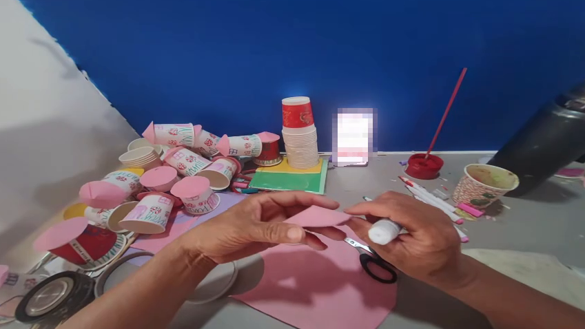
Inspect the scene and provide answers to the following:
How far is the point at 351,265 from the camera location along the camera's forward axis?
31.7 centimetres

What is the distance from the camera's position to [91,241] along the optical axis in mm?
313

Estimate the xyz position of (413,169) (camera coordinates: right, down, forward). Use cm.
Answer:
(25.1, 1.4, 46.3)

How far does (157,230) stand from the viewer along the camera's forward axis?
36.3cm

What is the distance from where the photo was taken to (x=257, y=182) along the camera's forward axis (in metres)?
0.48

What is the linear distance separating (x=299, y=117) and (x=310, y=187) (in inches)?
8.34

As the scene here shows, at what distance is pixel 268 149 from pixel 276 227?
33.1 cm

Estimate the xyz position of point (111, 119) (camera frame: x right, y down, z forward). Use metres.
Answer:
(-0.404, -0.135, 0.477)

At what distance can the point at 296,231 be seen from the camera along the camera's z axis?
18.0 cm

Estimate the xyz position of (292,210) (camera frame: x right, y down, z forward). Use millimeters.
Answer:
(0, 68, 245)

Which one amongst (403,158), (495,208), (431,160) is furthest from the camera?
(403,158)

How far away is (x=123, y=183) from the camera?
1.221 ft

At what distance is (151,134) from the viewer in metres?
0.40

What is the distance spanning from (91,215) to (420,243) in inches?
19.34

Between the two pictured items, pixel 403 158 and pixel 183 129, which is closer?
pixel 183 129

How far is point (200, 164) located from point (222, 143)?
75mm

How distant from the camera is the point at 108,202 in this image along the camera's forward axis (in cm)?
34.7

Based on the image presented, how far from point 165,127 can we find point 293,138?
0.25 m

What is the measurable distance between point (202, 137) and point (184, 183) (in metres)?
0.14

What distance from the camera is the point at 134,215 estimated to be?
34.2cm

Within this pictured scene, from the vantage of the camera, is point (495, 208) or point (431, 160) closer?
point (495, 208)

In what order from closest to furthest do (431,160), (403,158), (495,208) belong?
1. (495,208)
2. (431,160)
3. (403,158)
